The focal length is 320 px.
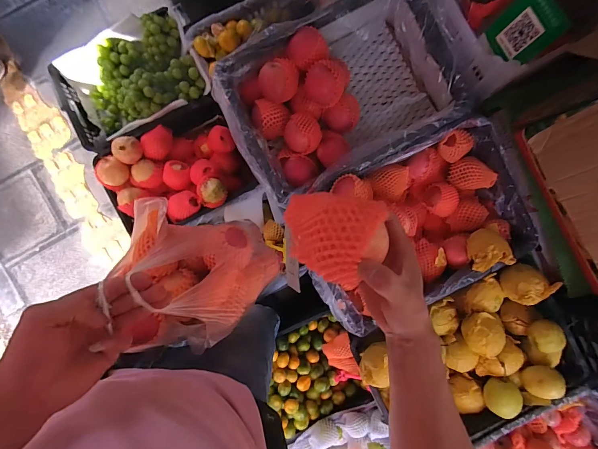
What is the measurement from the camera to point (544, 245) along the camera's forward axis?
83.3 cm

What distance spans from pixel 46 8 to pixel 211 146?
1001 mm

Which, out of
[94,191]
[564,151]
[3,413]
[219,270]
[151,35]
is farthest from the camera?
[94,191]

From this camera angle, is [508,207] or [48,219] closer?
[508,207]

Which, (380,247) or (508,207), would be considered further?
(508,207)

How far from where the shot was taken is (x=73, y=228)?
1.33 m

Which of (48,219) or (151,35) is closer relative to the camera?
(151,35)

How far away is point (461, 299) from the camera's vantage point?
763 millimetres

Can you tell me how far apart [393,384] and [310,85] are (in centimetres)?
61.8

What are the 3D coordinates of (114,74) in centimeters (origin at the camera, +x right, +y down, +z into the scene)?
(-60.8, -49.2, 108.8)

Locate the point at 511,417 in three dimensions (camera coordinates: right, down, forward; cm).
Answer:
(49.6, 45.1, 70.4)

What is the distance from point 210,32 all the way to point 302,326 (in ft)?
3.35

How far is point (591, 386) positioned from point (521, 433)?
21.9 cm

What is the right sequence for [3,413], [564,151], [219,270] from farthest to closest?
[564,151], [219,270], [3,413]

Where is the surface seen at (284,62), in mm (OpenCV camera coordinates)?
(-30, -347, 699)

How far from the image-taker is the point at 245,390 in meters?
0.44

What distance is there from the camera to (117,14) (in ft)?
4.61

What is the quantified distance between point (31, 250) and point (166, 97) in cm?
90.0

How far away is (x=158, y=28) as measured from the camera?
1.07 meters

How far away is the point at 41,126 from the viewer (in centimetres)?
134.9

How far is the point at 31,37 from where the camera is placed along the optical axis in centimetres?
136.4

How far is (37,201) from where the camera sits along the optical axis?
1.34 meters

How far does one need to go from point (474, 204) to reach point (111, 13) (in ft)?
5.28
